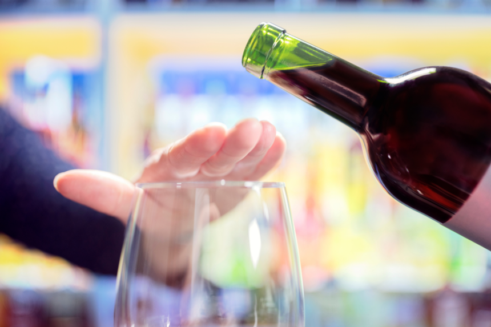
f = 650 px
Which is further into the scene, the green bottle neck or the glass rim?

The green bottle neck, it's more distant.

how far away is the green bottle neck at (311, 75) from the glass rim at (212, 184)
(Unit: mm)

Close to 100 mm.

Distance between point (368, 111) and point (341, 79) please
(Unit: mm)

23 mm

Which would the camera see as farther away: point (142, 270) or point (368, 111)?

The farther one is point (368, 111).

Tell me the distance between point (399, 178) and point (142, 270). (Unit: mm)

Around 144 mm, point to point.

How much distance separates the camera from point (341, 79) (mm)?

Around 346 mm.

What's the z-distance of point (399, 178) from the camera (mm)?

The camera is 349 mm from point (399, 178).

